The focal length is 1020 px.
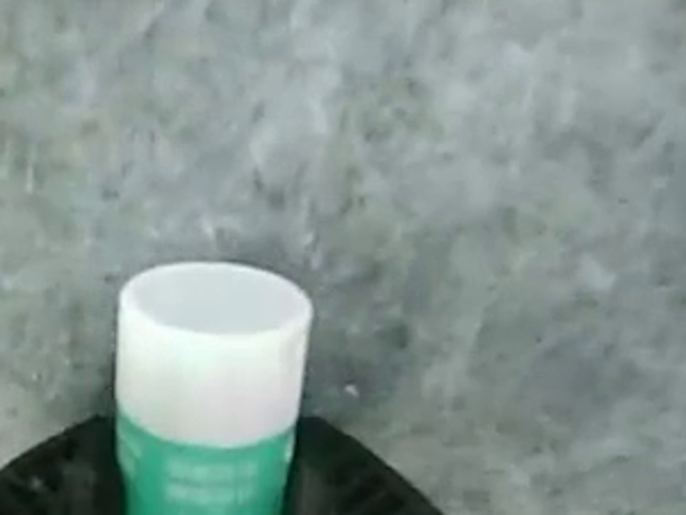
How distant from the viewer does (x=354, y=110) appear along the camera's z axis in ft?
0.357

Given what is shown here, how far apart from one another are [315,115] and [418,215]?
16 mm

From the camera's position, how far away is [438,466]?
125mm

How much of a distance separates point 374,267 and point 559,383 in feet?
0.088

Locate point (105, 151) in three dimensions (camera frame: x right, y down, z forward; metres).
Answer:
(-0.025, -0.011, 0.107)

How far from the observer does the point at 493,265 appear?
11.7 centimetres

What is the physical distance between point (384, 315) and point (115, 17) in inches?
1.73

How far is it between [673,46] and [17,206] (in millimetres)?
70

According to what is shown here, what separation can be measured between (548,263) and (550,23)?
26mm

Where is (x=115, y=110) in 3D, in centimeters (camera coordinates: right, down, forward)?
(-2.4, -1.5, 10.5)

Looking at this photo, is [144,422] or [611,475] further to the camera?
[611,475]

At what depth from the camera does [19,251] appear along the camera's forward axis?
10.9cm

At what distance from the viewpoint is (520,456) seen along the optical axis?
0.126 metres

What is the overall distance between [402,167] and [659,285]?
0.033 meters

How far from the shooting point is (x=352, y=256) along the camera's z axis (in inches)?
4.51

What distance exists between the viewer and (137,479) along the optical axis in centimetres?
10.5

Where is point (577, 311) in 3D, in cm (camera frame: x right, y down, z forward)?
(2.6, 0.6, 12.0)

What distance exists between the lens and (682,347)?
4.87 inches

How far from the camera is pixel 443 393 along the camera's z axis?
0.400 ft
